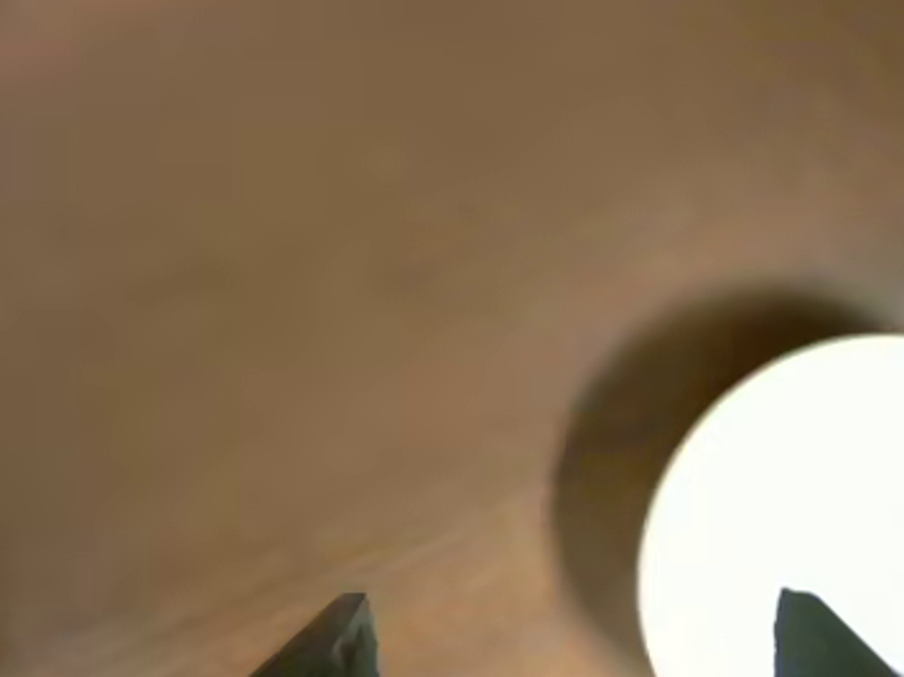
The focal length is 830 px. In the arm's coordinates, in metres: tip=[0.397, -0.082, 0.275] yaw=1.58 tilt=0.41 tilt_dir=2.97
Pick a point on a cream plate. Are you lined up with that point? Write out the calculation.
Cream plate: at (872, 566)
Spot straight below the gripper: (511, 396)
Error right in the image ≈ 0.170 m
Error up in the image ≈ -0.082 m
Image right, in the arm's axes = (cos(yaw), sin(yaw)) = (cos(1.58), sin(1.58)) = (-0.009, 1.000)
Image up, in the arm's axes = (-sin(yaw), cos(yaw)) = (-1.000, -0.009)
Move = error right × image right + error up × image up = 0.170 × (-0.009, 1.000) + (-0.082) × (-1.000, -0.009) = (0.080, 0.171) m
New position = tip + move = (0.397, -0.082) + (0.080, 0.171) = (0.477, 0.089) m
Length of the move = √(0.080² + 0.171²) = 0.189 m
Lined up (within 0.02 m)? 0.189 ≥ 0.02, so no
